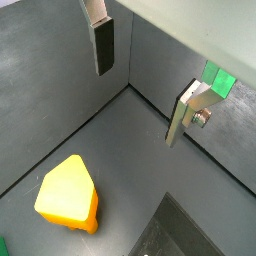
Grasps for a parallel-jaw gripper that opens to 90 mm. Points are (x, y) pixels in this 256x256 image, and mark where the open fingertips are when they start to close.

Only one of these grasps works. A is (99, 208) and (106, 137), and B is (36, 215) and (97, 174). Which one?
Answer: B

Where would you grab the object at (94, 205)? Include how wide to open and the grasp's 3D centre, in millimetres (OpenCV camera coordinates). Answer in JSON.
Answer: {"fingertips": [[39, 231], [96, 172]], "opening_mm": 87, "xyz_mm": [-73, 71, 209]}

